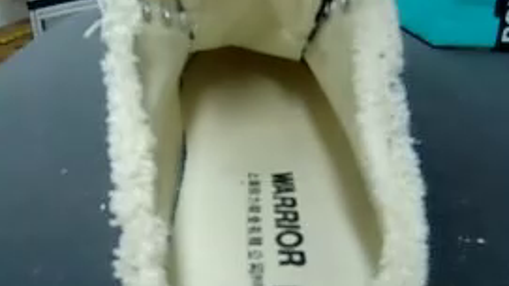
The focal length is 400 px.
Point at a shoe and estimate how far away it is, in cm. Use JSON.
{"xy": [267, 185], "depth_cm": 13.0}
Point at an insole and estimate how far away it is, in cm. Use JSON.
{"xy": [275, 224], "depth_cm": 12.0}
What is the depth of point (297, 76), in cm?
15.8
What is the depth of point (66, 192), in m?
0.178
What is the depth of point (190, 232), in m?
0.114
